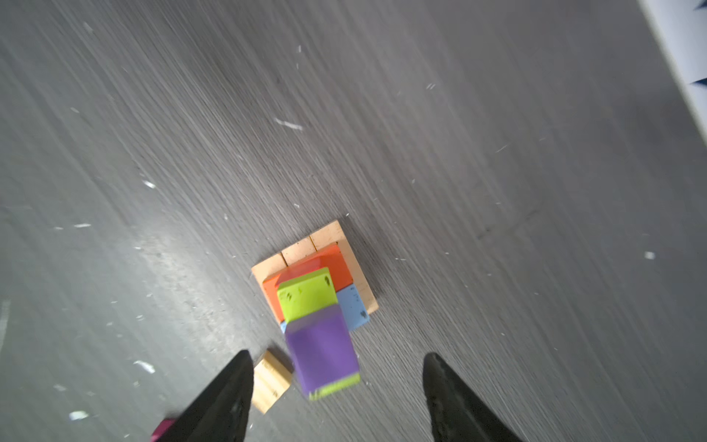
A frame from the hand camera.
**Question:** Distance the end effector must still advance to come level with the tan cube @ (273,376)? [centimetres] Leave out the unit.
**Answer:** 6.1

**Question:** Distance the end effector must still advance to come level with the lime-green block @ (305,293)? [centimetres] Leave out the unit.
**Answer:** 4.2

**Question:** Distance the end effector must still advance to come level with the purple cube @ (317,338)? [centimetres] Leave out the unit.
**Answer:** 2.2

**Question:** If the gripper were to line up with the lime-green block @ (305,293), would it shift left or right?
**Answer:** left

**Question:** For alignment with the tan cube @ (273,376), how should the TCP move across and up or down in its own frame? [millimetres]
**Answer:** left by 49 / down by 100

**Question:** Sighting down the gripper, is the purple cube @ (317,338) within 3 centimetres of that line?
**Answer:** Yes.

